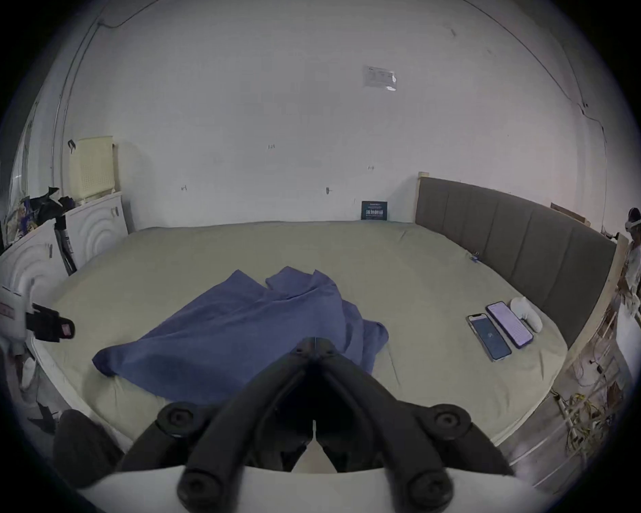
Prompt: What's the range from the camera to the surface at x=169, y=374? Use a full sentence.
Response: The estimated depth of the surface at x=169, y=374 from the camera is 22cm.

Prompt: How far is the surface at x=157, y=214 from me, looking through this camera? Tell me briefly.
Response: The depth at the surface at x=157, y=214 is 108cm.

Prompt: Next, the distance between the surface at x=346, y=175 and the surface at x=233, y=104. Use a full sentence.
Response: The segment joining the surface at x=346, y=175 and the surface at x=233, y=104 has a length of 84cm.

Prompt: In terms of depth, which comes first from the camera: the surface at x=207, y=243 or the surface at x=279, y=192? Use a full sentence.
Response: Between the surface at x=207, y=243 and the surface at x=279, y=192, the one closer to the camera is the surface at x=207, y=243.

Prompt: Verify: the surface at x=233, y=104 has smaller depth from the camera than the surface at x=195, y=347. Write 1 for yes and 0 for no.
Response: 0

